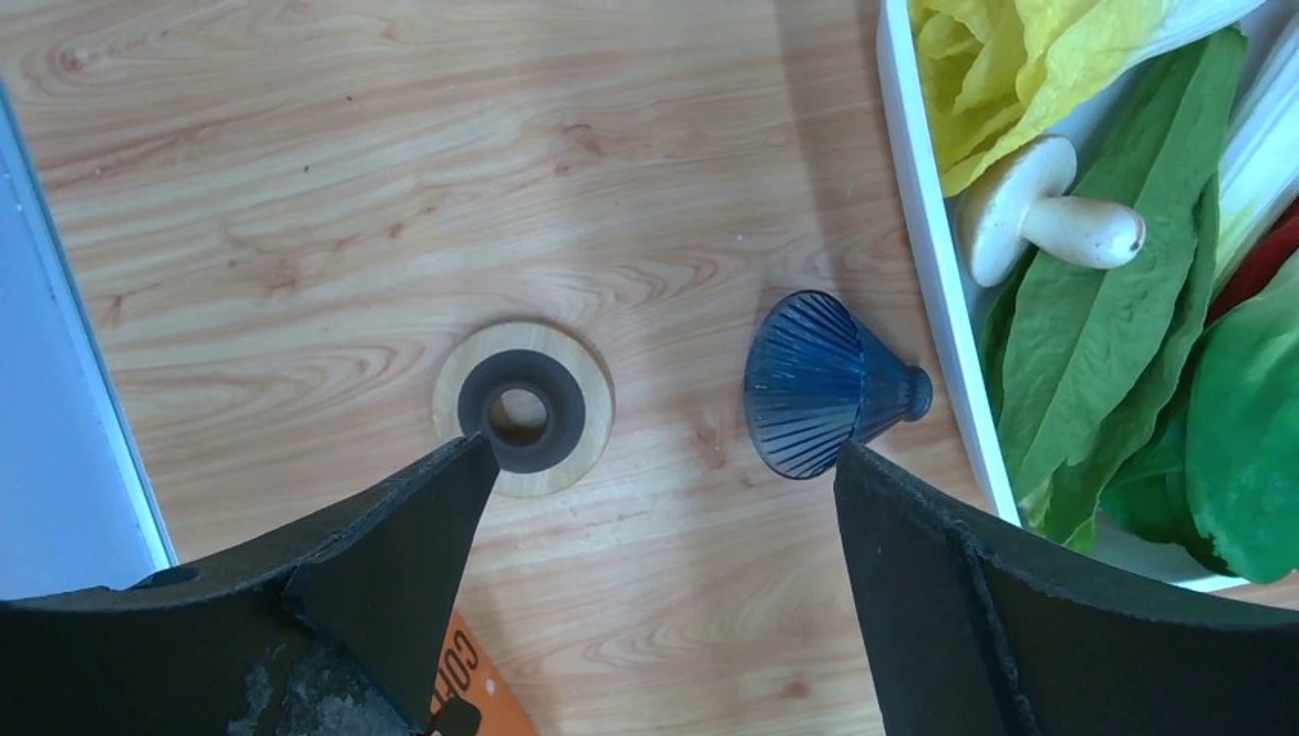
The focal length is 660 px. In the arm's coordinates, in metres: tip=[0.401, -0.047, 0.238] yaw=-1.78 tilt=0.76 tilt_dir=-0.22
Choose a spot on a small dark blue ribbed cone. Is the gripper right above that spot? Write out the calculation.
Small dark blue ribbed cone: at (832, 390)
Going straight down, the gripper lands at: (652, 352)
Offset right in the picture ≈ 0.090 m
Offset up in the picture ≈ -0.014 m
Picture right, in the arm's axes = (cos(yaw), sin(yaw)) = (cos(-1.78), sin(-1.78)) = (-0.208, -0.978)
Picture up, in the arm's axes = (-sin(yaw), cos(yaw)) = (0.978, -0.208)
Move = offset right * picture right + offset up * picture up = 0.090 * (-0.208, -0.978) + (-0.014) * (0.978, -0.208) = (-0.032, -0.085) m
New position = tip + move = (0.401, -0.047) + (-0.032, -0.085) = (0.369, -0.132) m
Length of the move = sqrt((-0.032)^2 + (-0.085)^2) = 0.091 m
Lined up (within 0.02 m)? 0.091 >= 0.02, so no
